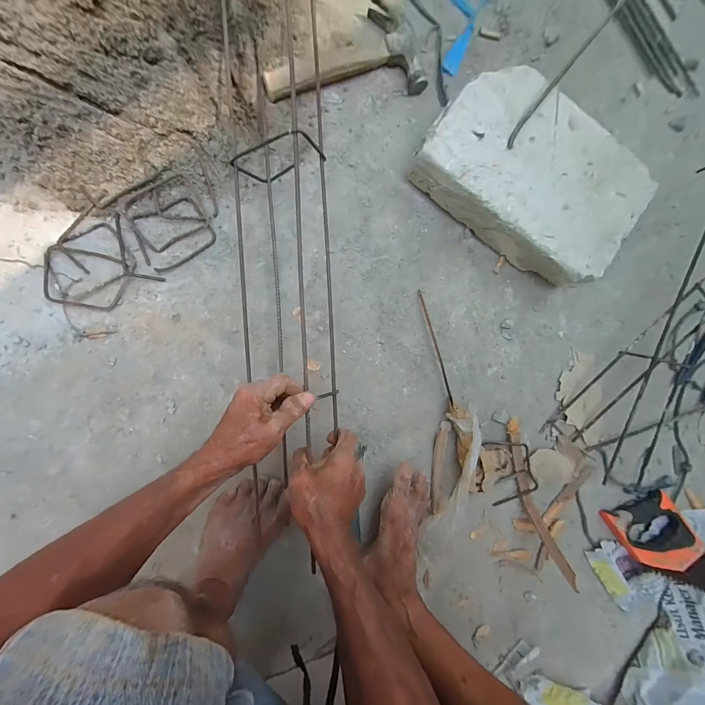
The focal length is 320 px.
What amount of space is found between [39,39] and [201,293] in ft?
1.081

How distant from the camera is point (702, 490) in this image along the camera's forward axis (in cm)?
60.6

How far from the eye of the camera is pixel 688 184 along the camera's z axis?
566mm

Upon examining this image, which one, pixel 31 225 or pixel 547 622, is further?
pixel 547 622

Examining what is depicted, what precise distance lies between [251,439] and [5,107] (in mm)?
490

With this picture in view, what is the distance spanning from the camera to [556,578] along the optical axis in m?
0.548

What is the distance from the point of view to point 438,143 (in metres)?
0.429

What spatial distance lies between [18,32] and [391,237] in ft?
1.651

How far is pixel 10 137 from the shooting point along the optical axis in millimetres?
394

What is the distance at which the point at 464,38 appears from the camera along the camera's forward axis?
1.674 ft

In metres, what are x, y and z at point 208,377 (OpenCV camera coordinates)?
(-0.209, 0.036, 0.468)

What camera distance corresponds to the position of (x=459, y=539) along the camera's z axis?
1.755ft

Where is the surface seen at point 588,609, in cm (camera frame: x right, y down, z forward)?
(42.4, 46.2, 57.9)

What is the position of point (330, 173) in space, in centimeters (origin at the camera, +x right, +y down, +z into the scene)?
(-3.3, -26.8, 48.2)

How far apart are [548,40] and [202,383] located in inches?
30.62

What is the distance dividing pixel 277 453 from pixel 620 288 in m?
0.642

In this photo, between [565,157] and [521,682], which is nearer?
[565,157]

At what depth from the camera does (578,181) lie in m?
0.457

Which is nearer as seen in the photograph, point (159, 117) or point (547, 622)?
point (159, 117)

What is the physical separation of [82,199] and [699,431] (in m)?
1.073

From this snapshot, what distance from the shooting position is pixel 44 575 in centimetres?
23.9
